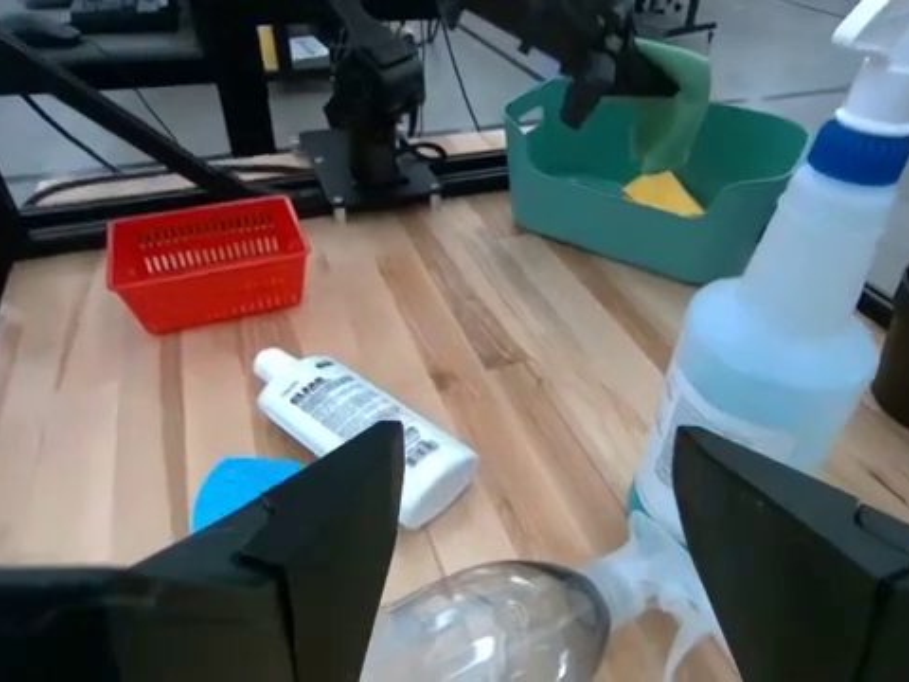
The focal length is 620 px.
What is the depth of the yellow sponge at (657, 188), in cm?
69.6
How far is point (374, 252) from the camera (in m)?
0.617
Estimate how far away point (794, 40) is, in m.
4.616
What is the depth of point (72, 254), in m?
0.594
